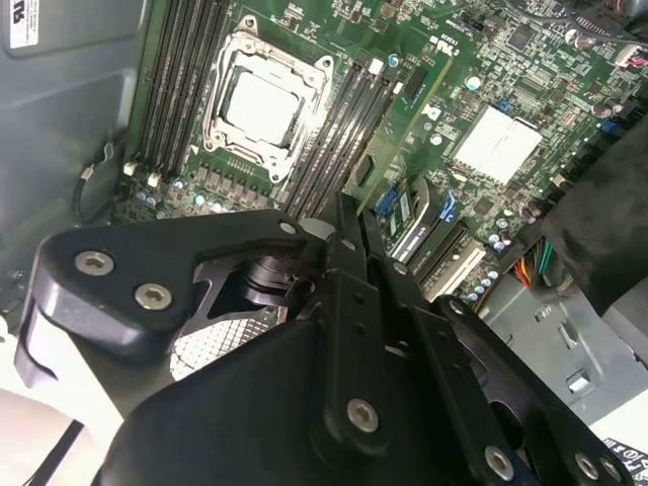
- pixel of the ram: <413, 111>
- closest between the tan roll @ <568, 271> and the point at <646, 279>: Tan roll not found.
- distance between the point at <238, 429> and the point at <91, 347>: 31 mm.
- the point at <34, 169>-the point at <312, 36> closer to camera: The point at <34, 169>.
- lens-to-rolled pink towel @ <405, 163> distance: Not in frame.
